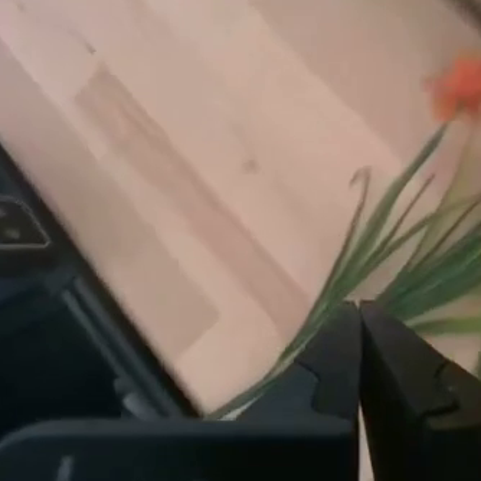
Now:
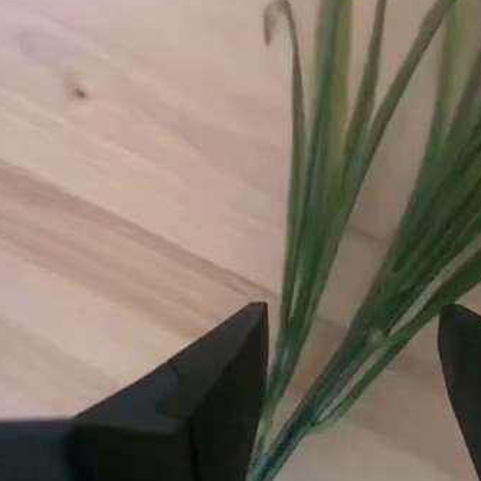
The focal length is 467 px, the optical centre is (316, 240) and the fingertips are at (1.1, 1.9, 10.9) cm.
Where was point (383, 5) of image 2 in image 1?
[409, 200]
